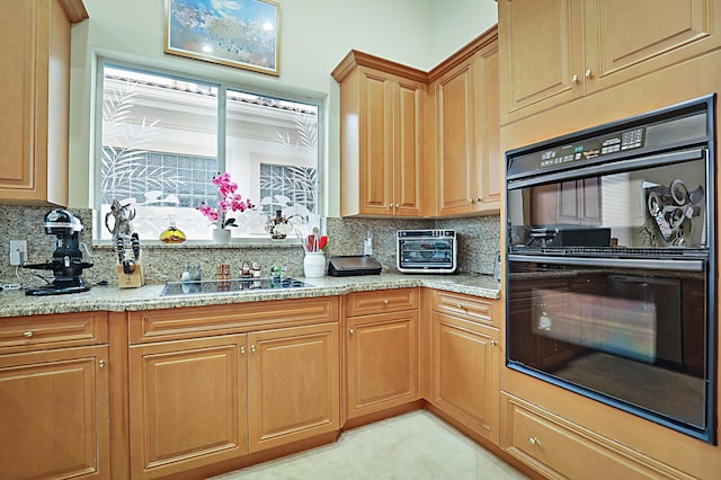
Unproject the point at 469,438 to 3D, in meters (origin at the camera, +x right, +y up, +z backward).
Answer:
(0.67, -1.22, -2.20)

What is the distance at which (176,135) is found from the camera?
2.53m

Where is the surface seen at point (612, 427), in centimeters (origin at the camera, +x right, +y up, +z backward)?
(100, -75, -143)

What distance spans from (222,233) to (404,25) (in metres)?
2.41

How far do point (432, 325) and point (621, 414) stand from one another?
3.82 feet

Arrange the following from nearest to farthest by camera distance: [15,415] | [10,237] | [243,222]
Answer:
[15,415] → [10,237] → [243,222]

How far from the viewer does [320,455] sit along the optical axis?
6.69ft

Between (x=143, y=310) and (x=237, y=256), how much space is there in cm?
92

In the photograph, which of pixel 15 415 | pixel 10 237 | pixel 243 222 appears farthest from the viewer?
pixel 243 222

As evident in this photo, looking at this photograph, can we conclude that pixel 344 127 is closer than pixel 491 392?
No

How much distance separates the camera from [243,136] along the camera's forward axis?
107 inches

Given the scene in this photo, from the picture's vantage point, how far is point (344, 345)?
2193 mm

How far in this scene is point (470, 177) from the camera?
2.50 meters

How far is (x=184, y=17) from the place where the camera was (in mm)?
2412

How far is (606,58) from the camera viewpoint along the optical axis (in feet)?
4.82

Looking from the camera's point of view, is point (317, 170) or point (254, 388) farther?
point (317, 170)

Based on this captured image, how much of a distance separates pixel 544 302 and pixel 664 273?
1.74ft

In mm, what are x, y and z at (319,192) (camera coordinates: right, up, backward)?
(-338, 393, -2955)

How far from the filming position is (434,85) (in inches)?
111

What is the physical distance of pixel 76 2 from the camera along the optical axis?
200 centimetres

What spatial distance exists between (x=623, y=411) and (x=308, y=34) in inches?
119

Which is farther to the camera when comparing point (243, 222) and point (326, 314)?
point (243, 222)

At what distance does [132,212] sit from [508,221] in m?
2.18
